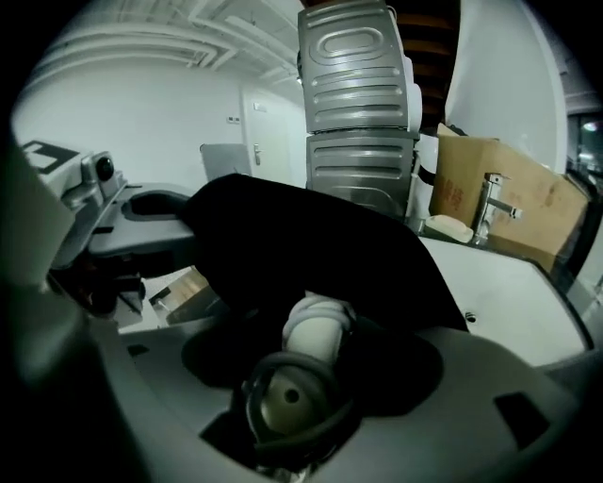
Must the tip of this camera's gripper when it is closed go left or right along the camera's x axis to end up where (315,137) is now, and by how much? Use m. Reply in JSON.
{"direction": "right", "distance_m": 0.053}

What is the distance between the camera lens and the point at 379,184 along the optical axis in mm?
588

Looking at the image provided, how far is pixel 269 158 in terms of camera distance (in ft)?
7.508

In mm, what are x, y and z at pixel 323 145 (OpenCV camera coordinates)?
(86, -453, 614)

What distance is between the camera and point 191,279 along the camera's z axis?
1240 mm

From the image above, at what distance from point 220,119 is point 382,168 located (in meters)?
2.052

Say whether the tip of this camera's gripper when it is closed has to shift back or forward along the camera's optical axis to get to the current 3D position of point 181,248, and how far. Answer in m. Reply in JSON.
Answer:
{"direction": "back", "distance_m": 0.036}

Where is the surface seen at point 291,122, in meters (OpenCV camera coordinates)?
(-0.302, -2.486, 2.512)

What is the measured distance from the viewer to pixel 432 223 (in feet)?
0.999

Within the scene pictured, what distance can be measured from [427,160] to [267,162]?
2.280m

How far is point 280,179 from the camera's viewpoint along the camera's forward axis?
2.657m

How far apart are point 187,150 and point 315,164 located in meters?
1.546

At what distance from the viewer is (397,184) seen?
550 mm

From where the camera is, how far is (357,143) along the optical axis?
1.784ft

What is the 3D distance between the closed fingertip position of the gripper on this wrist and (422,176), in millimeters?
1357

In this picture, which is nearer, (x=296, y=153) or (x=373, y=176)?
(x=373, y=176)

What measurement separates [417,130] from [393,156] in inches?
7.16

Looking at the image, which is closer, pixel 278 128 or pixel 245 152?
pixel 245 152

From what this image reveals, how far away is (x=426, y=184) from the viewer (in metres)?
0.888

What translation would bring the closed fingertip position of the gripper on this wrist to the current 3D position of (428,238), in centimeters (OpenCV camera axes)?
(30.2, -5.5, 17.4)

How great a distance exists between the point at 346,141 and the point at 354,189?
229 millimetres

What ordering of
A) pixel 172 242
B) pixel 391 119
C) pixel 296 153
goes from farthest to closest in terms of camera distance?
pixel 296 153, pixel 391 119, pixel 172 242

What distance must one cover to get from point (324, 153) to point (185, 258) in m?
0.725

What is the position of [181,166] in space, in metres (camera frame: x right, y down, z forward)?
(-1.339, -0.783, 1.139)

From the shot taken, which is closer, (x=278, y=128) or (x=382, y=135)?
(x=382, y=135)

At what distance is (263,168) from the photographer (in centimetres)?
221.6

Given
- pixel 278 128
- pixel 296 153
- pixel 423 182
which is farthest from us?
pixel 296 153
